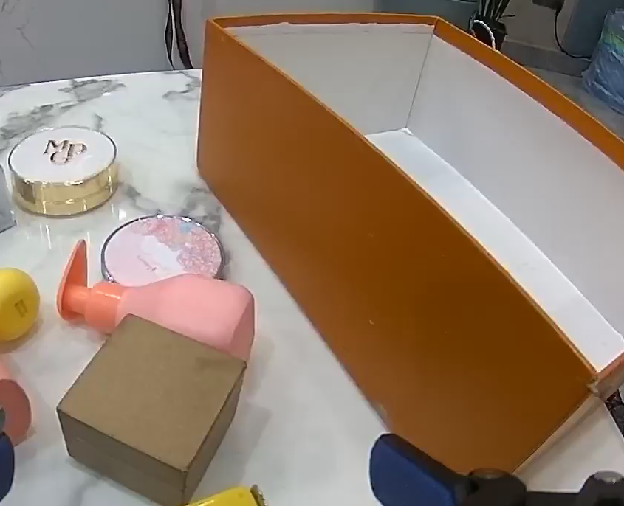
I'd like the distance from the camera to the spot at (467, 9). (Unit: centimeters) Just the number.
125.9
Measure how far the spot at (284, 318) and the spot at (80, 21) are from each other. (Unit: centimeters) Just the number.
120.0
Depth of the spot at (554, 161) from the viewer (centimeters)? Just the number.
37.8
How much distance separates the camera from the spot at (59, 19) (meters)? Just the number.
1.170
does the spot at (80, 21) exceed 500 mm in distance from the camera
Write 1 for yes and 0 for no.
1
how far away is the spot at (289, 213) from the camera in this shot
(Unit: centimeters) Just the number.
30.1
